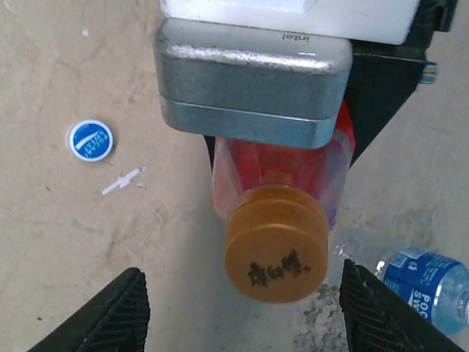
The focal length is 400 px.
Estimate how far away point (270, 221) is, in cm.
10.2
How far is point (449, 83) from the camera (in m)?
0.491
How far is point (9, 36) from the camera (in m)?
0.261
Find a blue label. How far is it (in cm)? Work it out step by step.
Position in the image: (416, 270)
Opposite edges: (389, 264), (436, 287)
Apparent span = √((436 - 389)² + (287 - 264)²) = 52 px
Real span ≈ 4.2 cm
Depth = focal length · real span / apparent span = 400 · 4.2 / 52 = 32.3 cm
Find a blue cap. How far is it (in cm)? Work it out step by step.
Position in the image: (91, 137)
Opposite edges: (68, 140), (112, 140)
Apparent span = 112 - 68 = 44 px
Real span ≈ 2.9 cm
Depth = focal length · real span / apparent span = 400 · 2.9 / 44 = 26.4 cm
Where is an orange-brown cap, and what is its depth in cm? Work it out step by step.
Position in the image: (277, 229)
Opposite edges: (276, 186), (276, 302)
Apparent span = 302 - 186 = 116 px
Real span ≈ 3.2 cm
Depth = focal length · real span / apparent span = 400 · 3.2 / 116 = 11.0 cm
